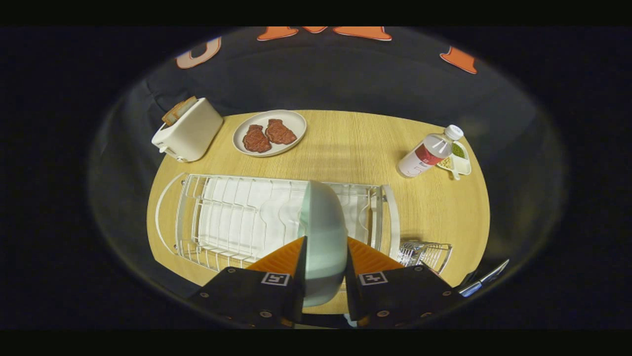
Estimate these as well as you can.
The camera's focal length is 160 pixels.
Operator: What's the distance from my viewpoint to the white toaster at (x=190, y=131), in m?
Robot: From the lens, the white toaster at (x=190, y=131) is about 0.28 meters away.
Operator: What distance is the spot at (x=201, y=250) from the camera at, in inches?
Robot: The spot at (x=201, y=250) has a depth from the camera of 11 inches.
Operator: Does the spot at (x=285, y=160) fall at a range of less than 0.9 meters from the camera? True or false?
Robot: true
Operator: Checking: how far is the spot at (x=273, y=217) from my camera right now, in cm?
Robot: From where the picture was taken, the spot at (x=273, y=217) is about 30 centimeters away.
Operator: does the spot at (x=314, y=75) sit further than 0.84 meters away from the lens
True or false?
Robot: false
